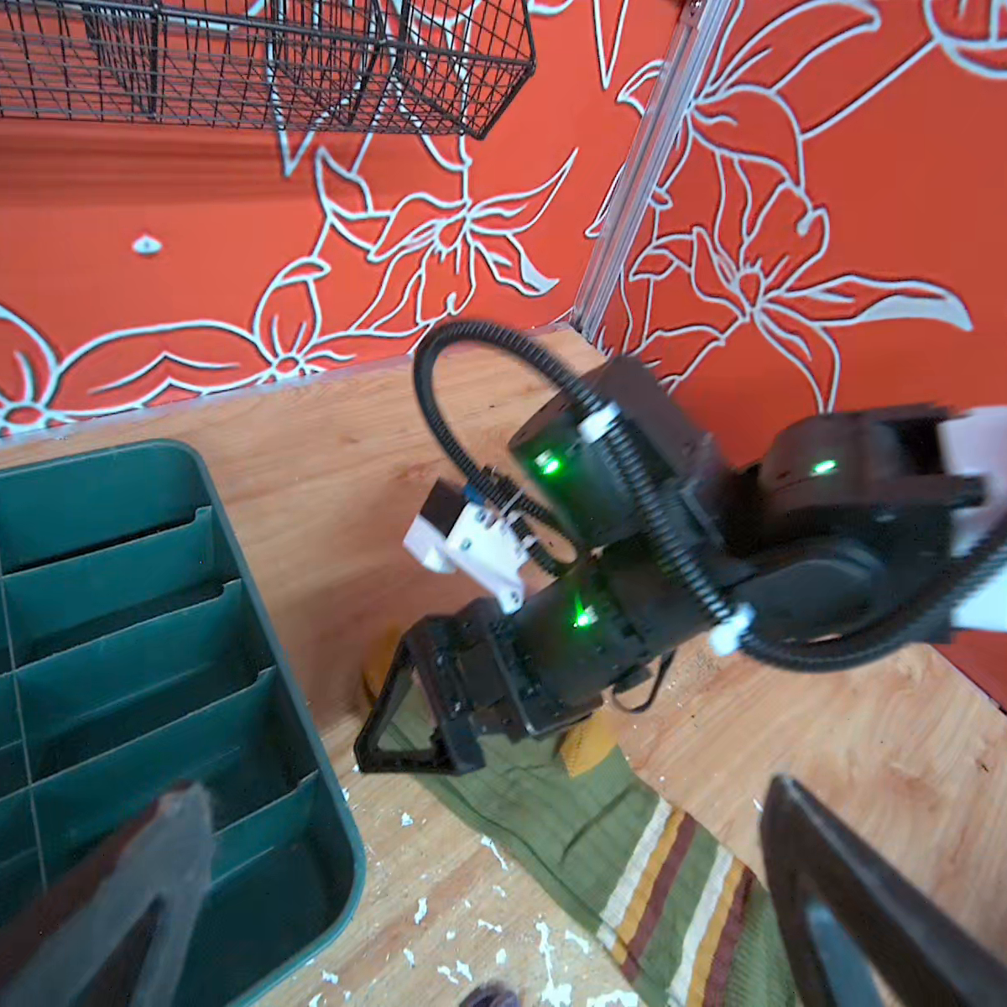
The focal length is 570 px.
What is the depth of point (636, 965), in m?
0.324
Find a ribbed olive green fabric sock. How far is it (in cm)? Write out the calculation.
Position in the image: (627, 862)
Edges: (576, 919), (682, 810)
Apparent size = √((682 − 576)² + (919 − 810)²) = 152 px
Physical size ≈ 10.2 cm
Depth = focal length × physical size / apparent size = 570 × 10.2 / 152 = 38.2 cm
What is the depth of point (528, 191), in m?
0.661
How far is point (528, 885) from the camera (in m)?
0.340
